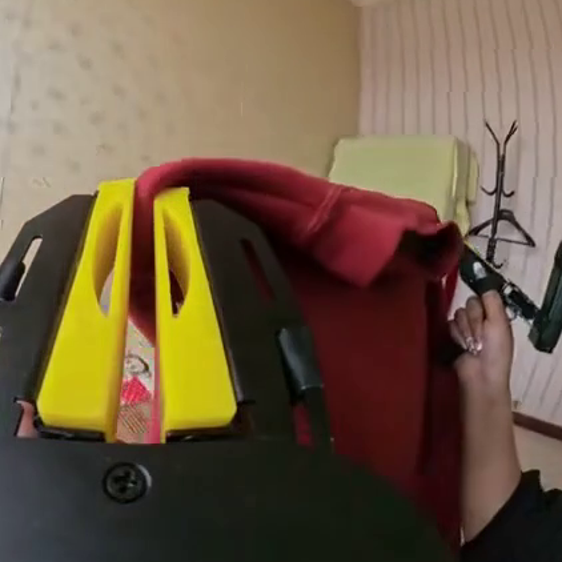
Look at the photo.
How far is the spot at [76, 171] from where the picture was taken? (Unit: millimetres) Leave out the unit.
1538

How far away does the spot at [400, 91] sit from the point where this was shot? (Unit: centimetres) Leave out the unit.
283.8

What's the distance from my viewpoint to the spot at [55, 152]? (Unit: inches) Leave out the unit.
56.4

